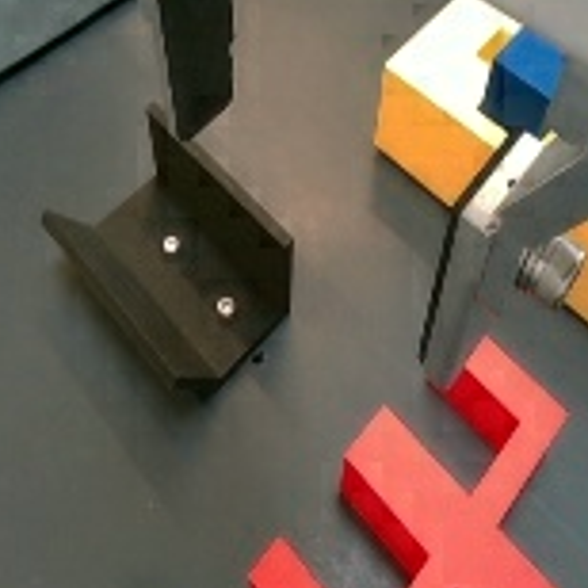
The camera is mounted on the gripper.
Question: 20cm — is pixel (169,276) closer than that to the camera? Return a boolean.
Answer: false

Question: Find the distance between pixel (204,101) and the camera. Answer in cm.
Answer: Close to 17cm.

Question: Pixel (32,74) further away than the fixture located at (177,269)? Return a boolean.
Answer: true

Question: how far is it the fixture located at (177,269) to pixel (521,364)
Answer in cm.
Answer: Somewhere around 21cm.

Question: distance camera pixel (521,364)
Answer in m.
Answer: Estimated at 0.35m.

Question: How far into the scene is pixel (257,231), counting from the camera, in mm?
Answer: Roughly 331mm from the viewpoint.

